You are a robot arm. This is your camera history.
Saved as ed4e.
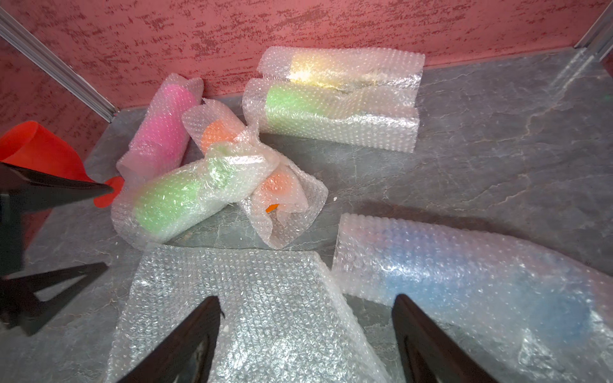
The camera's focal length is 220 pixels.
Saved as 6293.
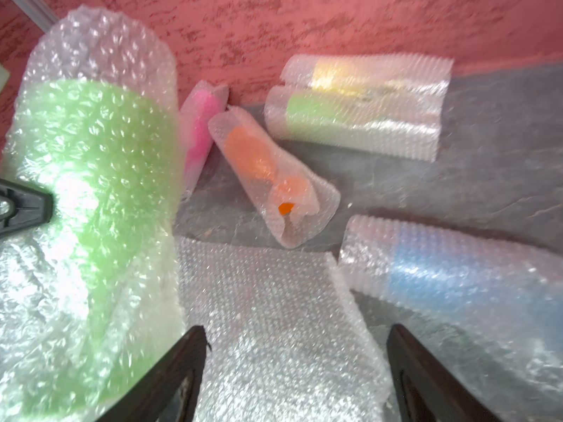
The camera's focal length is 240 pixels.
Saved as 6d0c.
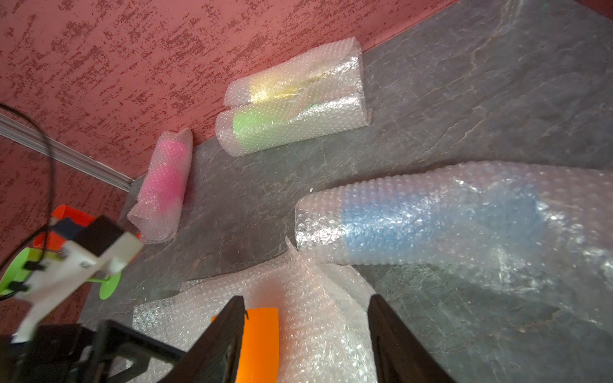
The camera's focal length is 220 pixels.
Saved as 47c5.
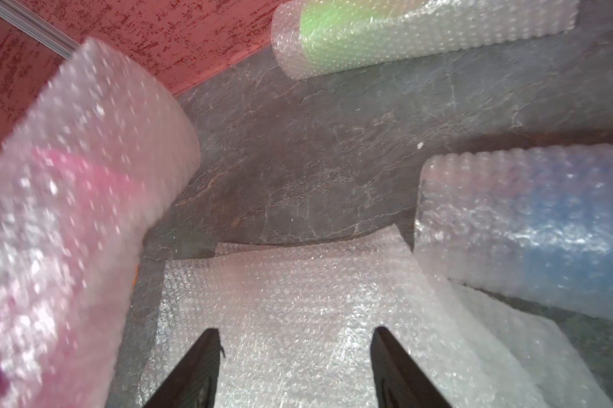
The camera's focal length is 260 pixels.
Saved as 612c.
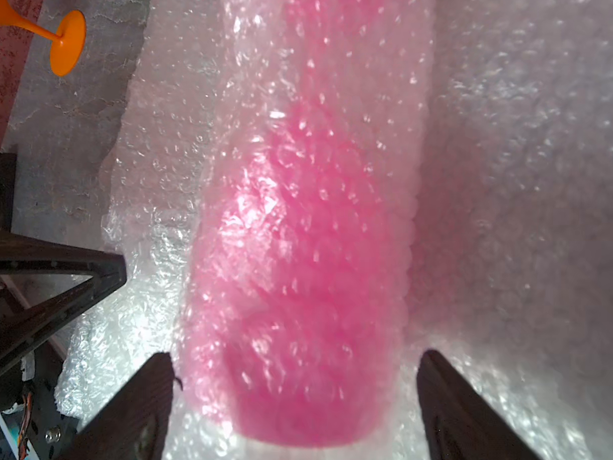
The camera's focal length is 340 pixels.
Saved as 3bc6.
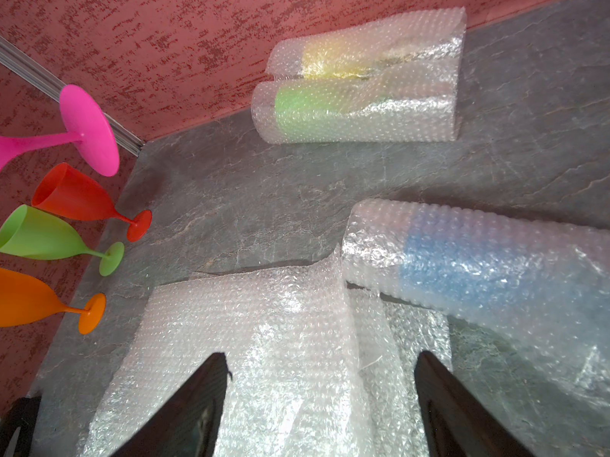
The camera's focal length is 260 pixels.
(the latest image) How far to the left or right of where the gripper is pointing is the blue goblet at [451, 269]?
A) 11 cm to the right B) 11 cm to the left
A
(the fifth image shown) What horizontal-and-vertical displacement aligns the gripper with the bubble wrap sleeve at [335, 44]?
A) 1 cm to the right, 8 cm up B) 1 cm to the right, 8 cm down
A
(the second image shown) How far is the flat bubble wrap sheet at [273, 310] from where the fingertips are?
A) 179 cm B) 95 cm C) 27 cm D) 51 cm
C
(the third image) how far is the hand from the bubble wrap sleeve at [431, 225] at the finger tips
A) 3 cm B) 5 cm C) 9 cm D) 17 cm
D
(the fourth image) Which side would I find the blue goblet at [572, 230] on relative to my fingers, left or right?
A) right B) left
A
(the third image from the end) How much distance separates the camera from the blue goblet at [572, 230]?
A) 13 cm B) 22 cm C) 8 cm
A
